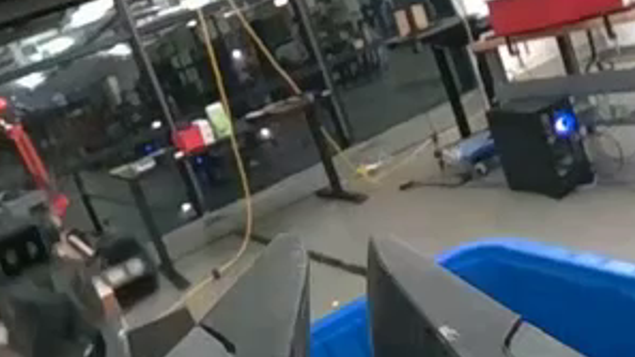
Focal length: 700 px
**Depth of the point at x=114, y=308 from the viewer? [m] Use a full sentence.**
Looking through the camera, the point at x=114, y=308 is about 0.60 meters away.

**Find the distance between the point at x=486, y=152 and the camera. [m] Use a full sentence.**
Looking through the camera, the point at x=486, y=152 is about 4.32 meters away.

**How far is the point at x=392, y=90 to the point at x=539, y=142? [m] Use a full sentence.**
The Euclidean distance from the point at x=392, y=90 to the point at x=539, y=142 measures 2.16 meters.

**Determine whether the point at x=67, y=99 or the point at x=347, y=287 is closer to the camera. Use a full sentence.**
In this photo, of the point at x=67, y=99 and the point at x=347, y=287, the one closer to the camera is the point at x=347, y=287.

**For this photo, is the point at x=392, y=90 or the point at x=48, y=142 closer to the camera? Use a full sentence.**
When the point at x=392, y=90 and the point at x=48, y=142 are compared by distance to the camera, the closer is the point at x=48, y=142.

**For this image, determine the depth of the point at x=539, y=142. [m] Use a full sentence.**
Seen from the camera, the point at x=539, y=142 lies at a depth of 3.56 meters.

